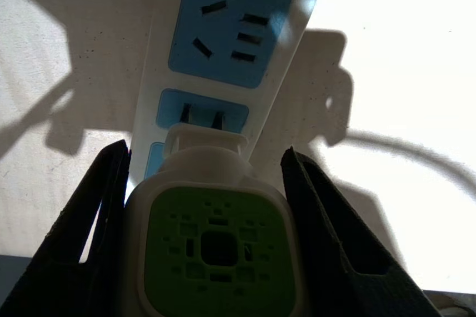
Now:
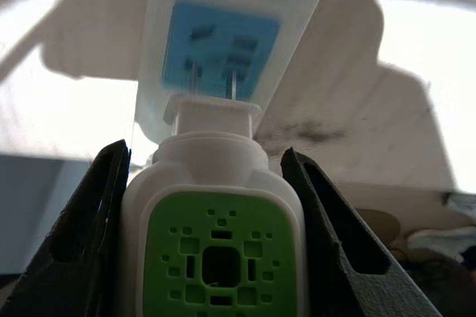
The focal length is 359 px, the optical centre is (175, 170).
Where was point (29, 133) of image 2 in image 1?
[20, 239]
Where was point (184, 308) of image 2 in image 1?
on the gripper
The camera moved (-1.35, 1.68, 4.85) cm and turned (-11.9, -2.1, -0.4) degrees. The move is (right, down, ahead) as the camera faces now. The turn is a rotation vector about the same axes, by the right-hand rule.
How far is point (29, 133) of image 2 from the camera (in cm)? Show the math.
Match in image 1: (20, 239)
Lens distortion: small
With the camera's turn undone = (20, 239) rotated by (11.9, 2.1, 0.4) degrees = (38, 162)
Shift in y = 162 - 133 = 29 px
Pixels from centre = 162 - 170 = -8 px
Depth = (focal length · move down - pixels from centre · move ahead) / shift = (359 · 1.68 - (-8) · 4.85) / 29 = (603.12 - (-38.8)) / 29 = 641.92 / 29 = 22.1 cm
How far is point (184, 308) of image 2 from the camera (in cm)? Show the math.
Match in image 1: it moves with the camera, so can't triangulate
Depth by eye ≈ 7.2 cm
